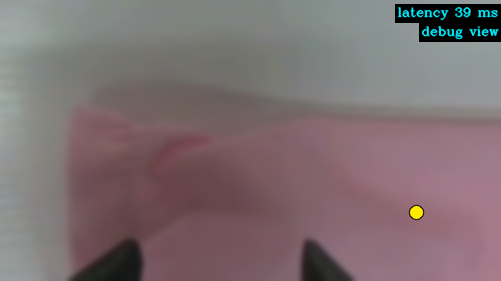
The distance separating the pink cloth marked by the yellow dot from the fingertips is 9.7cm.
